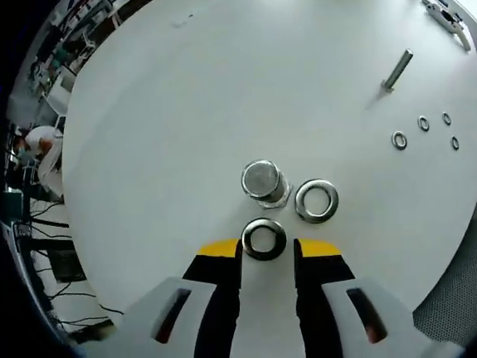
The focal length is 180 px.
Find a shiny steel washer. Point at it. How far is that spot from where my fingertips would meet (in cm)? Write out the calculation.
Where the fingertips would meet: pixel (262, 231), depth ≈ 12.4 cm
Shiny steel washer: pixel (309, 217), depth ≈ 12.8 cm
Forward = object depth - fingertip depth = 12.8 - 12.4 = 0.4 cm
Right of the fingertips ≈ 3.7 cm
Down from the fingertips ≈ -0.9 cm
Distance = √(forward² + right² + down²) = √(0.4² + 3.7² + (-0.9)²) = 3.8 cm
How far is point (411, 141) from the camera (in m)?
0.132
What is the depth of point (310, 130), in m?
0.146
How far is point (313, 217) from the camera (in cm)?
12.8
